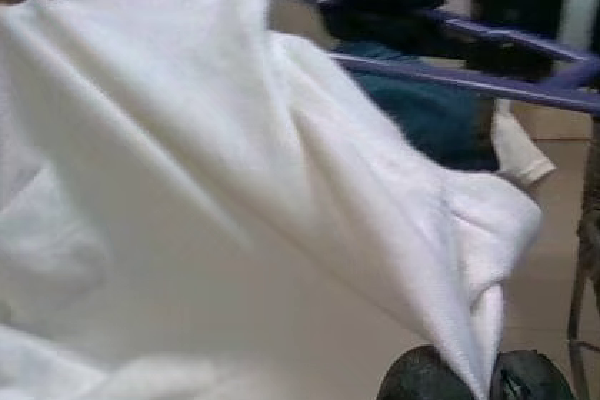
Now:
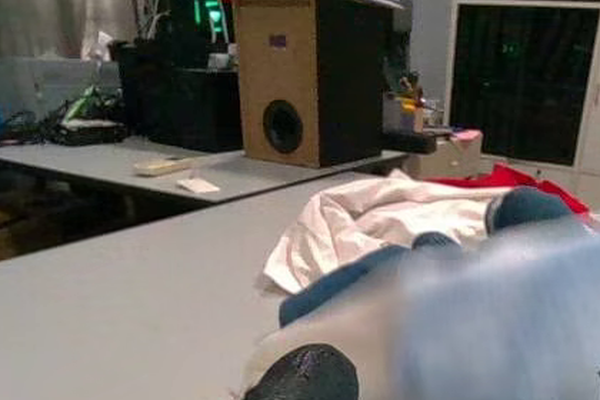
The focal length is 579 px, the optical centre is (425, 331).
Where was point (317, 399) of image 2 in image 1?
on the gripper
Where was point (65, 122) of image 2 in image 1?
out of view
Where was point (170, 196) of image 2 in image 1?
out of view
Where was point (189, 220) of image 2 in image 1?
out of view
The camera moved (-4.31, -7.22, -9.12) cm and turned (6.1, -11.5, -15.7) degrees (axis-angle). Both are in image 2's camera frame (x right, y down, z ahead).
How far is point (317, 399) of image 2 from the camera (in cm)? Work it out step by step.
Match in image 1: it moves with the camera, so can't triangulate
Depth by eye ≈ 7.9 cm
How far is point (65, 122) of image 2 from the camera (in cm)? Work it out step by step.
Match in image 1: out of view, so can't triangulate
Depth by eye ≈ 135.8 cm
